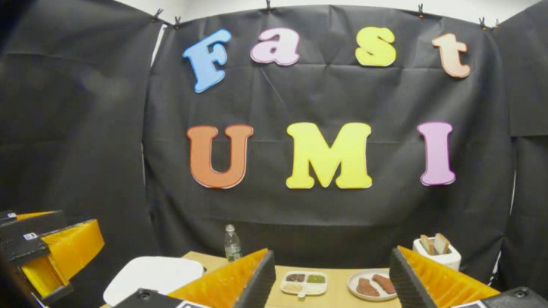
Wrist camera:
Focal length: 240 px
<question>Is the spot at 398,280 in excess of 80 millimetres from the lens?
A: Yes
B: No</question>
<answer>A</answer>
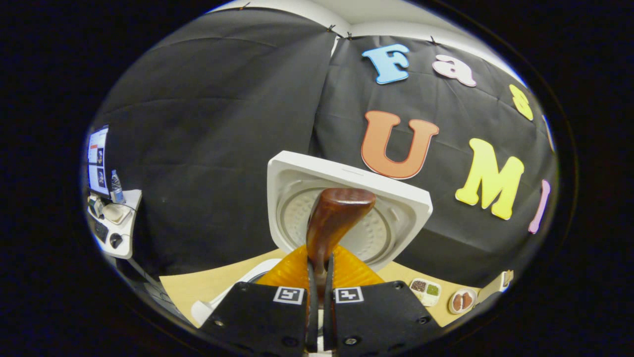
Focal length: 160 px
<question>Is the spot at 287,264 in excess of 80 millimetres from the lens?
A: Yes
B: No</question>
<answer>A</answer>
